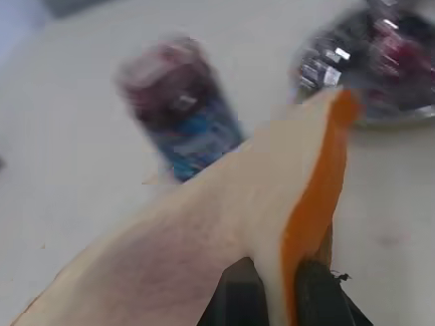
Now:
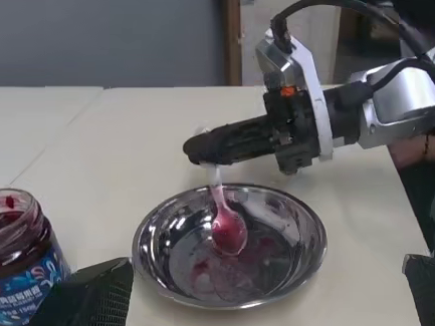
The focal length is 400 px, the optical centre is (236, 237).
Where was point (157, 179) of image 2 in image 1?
[302, 23]
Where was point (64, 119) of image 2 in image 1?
[192, 0]
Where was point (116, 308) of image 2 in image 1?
on the gripper
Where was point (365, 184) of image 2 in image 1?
out of view
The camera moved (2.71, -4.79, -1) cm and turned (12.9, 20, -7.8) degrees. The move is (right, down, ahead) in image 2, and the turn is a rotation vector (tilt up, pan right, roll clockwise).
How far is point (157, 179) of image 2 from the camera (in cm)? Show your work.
Same point in image 1: (302, 23)
Lens distortion: too large to triangulate
Estimated depth ≈ 39.0 cm
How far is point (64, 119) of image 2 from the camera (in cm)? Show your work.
Same point in image 1: (192, 0)
Lens distortion: too large to triangulate
Estimated depth ≈ 51.9 cm
